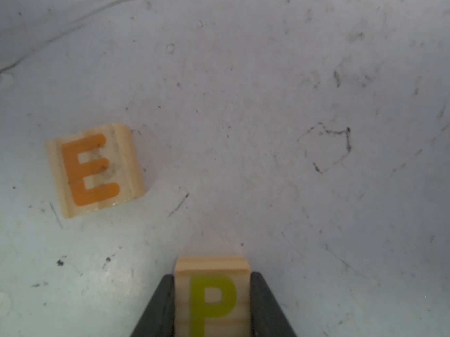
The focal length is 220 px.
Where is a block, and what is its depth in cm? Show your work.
Pixel: (213, 315)
Edges: (175, 302), (249, 302)
Span in pixels = 249 - 175 = 74 px
True span: about 2.8 cm
Distance = focal length * true span / span in pixels = 220 * 2.8 / 74 = 8.3 cm
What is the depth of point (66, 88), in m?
0.101
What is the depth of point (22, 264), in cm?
9.8
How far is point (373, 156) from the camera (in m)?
0.105
